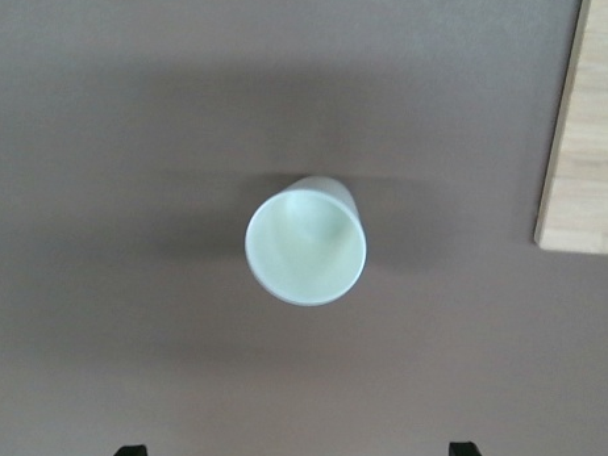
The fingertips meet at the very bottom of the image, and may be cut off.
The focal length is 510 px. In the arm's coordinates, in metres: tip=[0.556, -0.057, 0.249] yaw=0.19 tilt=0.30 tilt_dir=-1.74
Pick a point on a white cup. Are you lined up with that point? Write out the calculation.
White cup: at (319, 210)
Where the gripper would land: (348, 221)
Error right in the picture ≈ -0.022 m
Error up in the picture ≈ 0.007 m
Picture right, in the arm's axes = (cos(yaw), sin(yaw)) = (cos(0.19), sin(0.19)) = (0.982, 0.189)
Picture up, in the arm's axes = (-sin(yaw), cos(yaw)) = (-0.189, 0.982)
Move = error right × picture right + error up × picture up = -0.022 × (0.982, 0.189) + 0.007 × (-0.189, 0.982) = (-0.023, 0.003) m
Target = tip + move = (0.556, -0.057) + (-0.023, 0.003) = (0.533, -0.054) m
Distance to move = √((-0.023)² + 0.003²) = 0.023 m
Lined up (within 0.02 m)? 0.023 ≥ 0.02, so no
